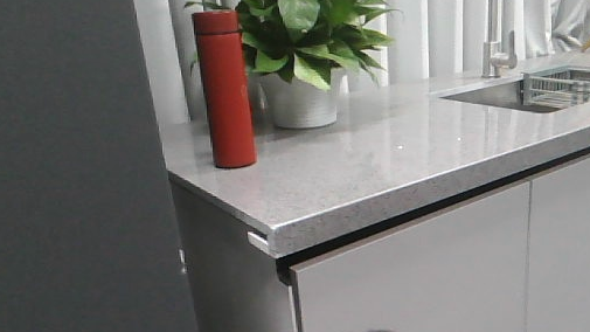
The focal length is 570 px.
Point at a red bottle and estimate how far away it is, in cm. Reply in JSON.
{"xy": [215, 27], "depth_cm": 80.4}
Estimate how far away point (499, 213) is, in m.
0.941
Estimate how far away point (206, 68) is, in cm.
83.3
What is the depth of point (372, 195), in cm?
75.2
